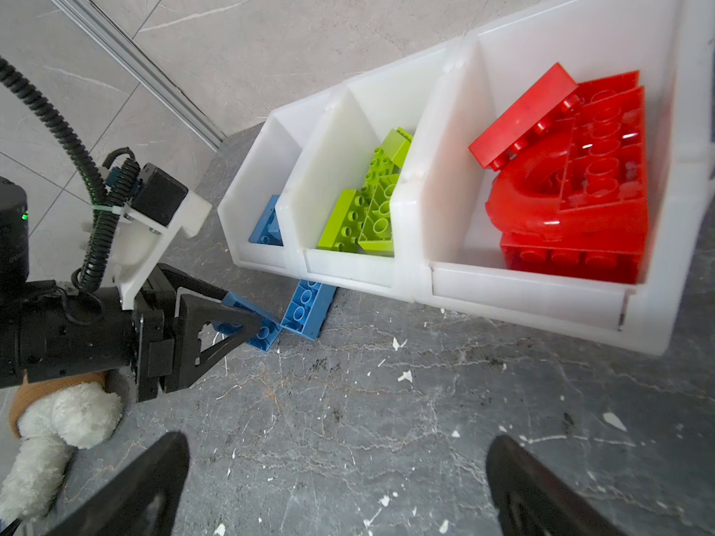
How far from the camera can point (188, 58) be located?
58.7cm

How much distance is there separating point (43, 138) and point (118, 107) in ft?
0.479

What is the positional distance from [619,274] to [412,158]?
13.0 cm

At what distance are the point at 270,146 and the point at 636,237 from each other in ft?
1.149

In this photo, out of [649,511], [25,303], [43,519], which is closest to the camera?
[649,511]

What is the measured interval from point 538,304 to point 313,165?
0.203m

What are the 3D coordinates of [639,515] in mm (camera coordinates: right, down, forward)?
(122, 101, 142)

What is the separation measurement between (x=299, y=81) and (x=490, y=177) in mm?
420

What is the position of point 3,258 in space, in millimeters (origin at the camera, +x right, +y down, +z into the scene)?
(-180, -5, 146)

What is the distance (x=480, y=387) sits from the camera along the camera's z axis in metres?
0.197

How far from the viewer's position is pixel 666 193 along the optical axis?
125 mm

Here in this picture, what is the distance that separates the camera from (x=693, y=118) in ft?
0.425

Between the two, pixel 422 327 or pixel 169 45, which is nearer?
pixel 422 327

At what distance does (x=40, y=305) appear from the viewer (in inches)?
6.87

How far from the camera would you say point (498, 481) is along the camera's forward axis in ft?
0.309

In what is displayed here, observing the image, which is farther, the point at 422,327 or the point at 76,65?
the point at 76,65

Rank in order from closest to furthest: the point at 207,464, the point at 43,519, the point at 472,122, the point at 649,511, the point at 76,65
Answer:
the point at 649,511 → the point at 472,122 → the point at 207,464 → the point at 43,519 → the point at 76,65

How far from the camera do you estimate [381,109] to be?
30.3 centimetres

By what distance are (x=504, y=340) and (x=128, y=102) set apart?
80.8cm

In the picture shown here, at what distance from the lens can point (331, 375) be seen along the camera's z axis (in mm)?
257

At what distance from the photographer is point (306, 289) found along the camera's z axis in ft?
0.957

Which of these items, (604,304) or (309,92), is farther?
(309,92)

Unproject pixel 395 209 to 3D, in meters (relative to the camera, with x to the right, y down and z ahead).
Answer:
(0.023, -0.034, 0.193)
